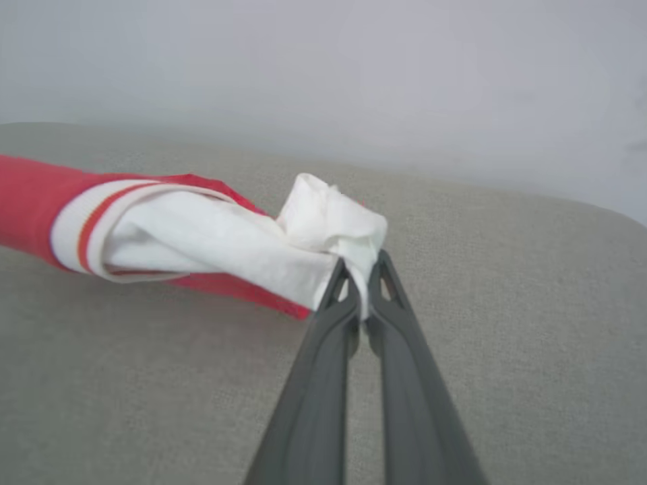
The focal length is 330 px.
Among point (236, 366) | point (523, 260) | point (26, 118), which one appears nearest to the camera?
point (236, 366)

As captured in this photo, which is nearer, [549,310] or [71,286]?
[549,310]

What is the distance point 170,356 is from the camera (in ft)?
0.935

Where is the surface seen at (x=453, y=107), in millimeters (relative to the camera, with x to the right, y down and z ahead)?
(208, -219, 506)

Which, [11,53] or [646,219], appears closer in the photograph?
[646,219]

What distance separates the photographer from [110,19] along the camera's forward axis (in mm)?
577

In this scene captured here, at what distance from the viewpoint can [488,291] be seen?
309mm

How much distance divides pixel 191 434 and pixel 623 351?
371 millimetres

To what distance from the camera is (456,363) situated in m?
0.266

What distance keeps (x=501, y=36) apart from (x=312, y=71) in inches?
11.32

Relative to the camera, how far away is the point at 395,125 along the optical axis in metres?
0.559

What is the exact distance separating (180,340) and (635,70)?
0.641 meters

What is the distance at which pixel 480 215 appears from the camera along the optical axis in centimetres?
38.0

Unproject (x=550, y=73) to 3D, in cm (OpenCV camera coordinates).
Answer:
(32.3, -24.3, 42.6)

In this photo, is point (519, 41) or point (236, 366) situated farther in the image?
point (519, 41)

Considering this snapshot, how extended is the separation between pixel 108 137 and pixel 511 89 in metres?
0.622

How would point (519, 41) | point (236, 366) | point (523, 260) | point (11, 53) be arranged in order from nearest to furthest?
point (236, 366) → point (523, 260) → point (519, 41) → point (11, 53)

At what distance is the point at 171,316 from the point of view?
0.308 meters

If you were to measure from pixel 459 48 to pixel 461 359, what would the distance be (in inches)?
16.71

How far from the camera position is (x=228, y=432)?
0.814 feet

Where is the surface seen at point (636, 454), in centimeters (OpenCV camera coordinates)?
(23.8, 16.3, 21.6)

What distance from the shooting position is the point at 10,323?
0.315 meters

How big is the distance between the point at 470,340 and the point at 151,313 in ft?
0.938
